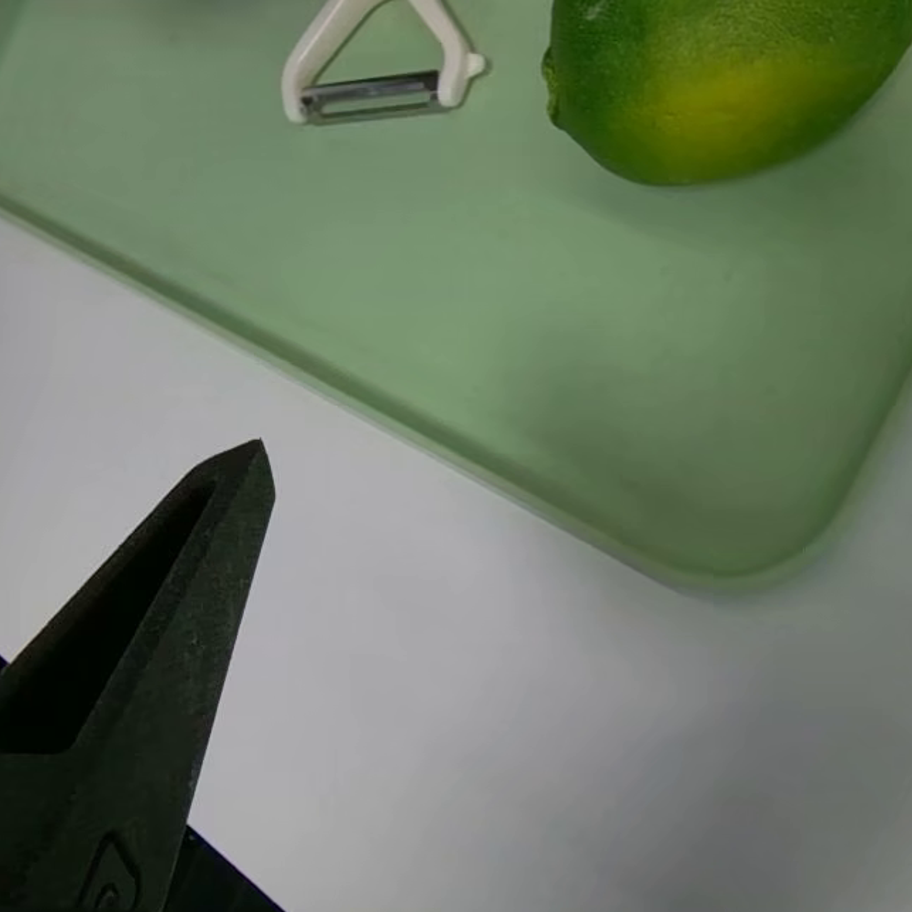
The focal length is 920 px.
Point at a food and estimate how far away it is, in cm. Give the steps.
Position in the image: (705, 87)
Opposite edges: (549, 92), (875, 92)
Size in the image = 875 − 549 = 326 px
Physical size ≈ 7.4 cm
Depth = focal length × physical size / size in the image = 920 × 7.4 / 326 = 20.9 cm
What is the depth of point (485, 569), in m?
0.261
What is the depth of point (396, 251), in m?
0.282
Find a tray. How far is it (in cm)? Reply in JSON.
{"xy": [641, 345], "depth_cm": 24.9}
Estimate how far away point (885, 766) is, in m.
0.215
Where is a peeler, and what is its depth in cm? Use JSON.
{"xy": [409, 94], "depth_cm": 28.5}
